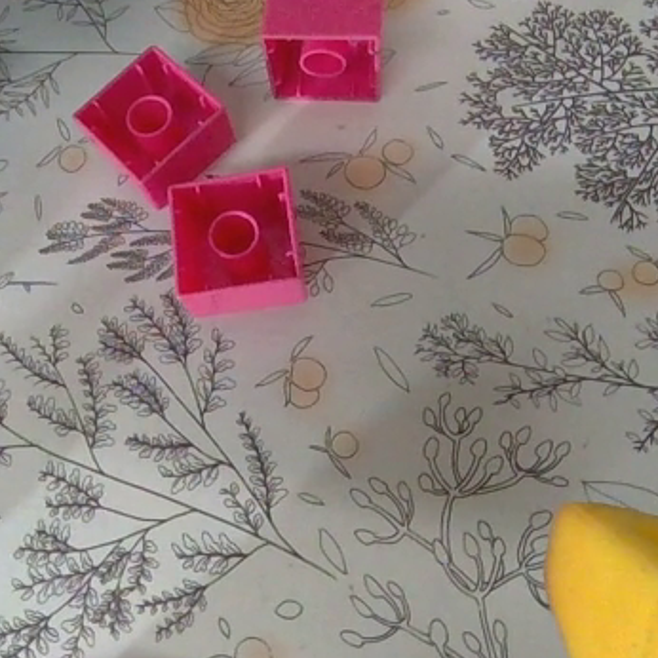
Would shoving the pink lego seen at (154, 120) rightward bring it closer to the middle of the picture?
yes
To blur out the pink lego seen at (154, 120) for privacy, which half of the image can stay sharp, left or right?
right
